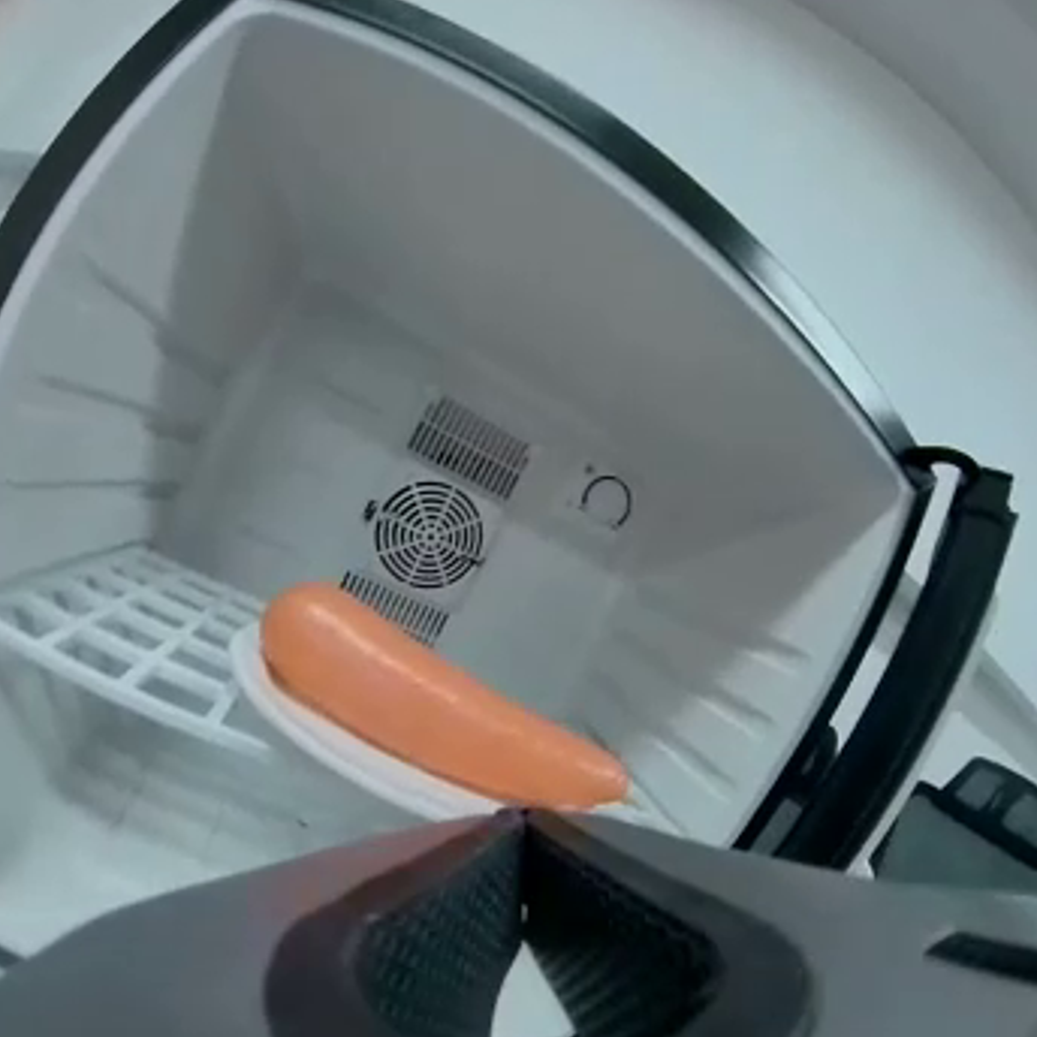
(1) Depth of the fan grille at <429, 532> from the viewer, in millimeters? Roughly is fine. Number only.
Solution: 335
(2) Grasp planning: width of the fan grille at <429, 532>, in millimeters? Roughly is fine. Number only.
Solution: 84
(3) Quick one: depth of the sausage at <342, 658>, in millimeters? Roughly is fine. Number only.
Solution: 170
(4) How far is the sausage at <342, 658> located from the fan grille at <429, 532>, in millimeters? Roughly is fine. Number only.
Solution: 179
